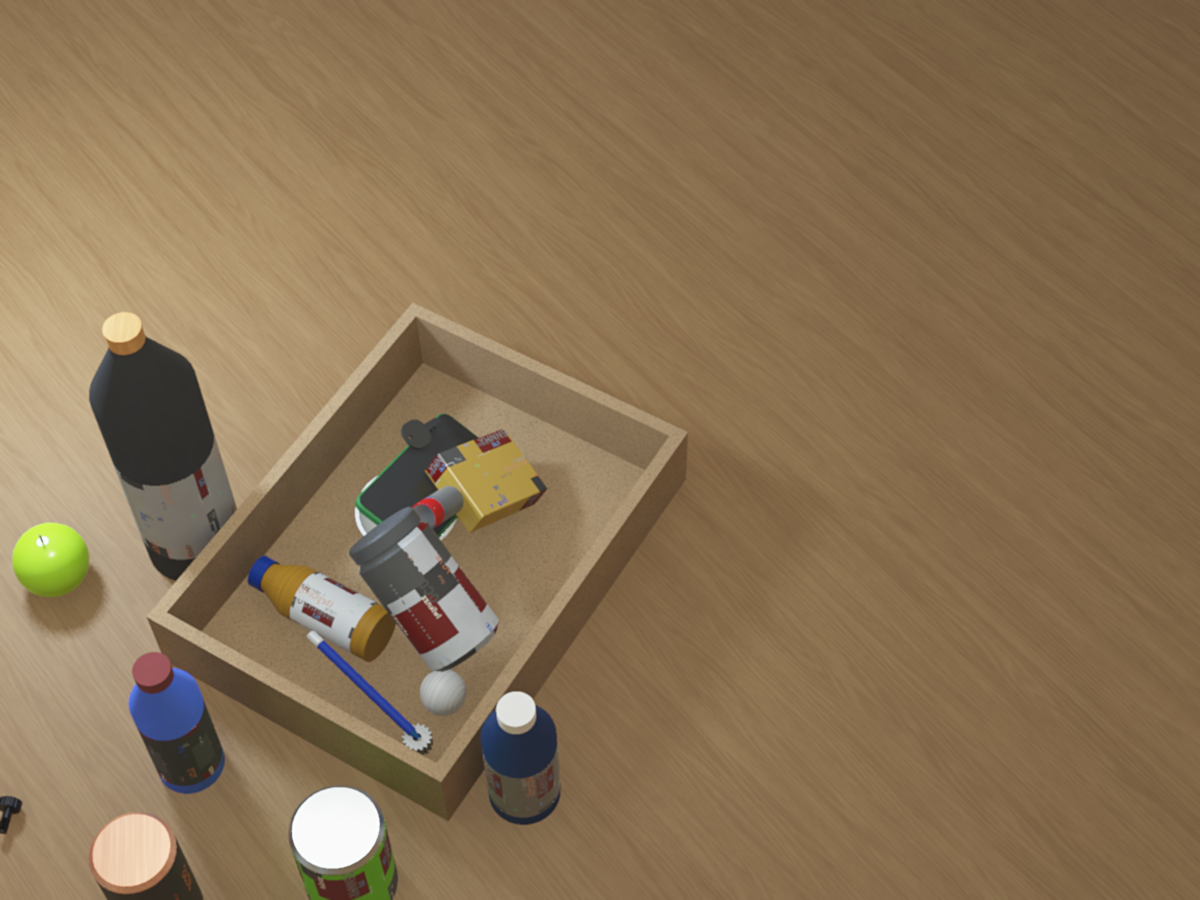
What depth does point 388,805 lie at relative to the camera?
1584 mm

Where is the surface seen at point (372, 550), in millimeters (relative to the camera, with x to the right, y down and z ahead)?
(-188, 83, 1568)

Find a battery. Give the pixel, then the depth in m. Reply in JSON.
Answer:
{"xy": [439, 506], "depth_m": 1.649}

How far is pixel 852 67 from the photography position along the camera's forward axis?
2087 mm

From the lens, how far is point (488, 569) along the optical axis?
1714mm

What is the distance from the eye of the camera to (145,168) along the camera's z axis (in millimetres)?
2013

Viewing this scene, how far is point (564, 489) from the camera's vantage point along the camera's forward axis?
1.763 metres

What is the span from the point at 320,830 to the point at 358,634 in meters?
0.218

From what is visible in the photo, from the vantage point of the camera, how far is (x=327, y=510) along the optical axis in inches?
69.02

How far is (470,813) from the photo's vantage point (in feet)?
5.180

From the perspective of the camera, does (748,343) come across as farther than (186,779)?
Yes

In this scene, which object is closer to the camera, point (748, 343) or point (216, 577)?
point (216, 577)

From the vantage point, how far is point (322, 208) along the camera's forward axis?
1976 mm

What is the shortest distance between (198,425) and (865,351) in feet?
2.174

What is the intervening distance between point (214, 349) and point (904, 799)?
0.798m

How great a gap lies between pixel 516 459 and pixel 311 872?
17.75 inches

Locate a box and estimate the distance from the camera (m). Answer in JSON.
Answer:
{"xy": [487, 479], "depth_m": 1.703}

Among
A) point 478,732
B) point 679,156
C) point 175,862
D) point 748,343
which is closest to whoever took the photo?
point 175,862

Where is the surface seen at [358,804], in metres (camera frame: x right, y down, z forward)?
(-0.186, 0.274, 1.466)
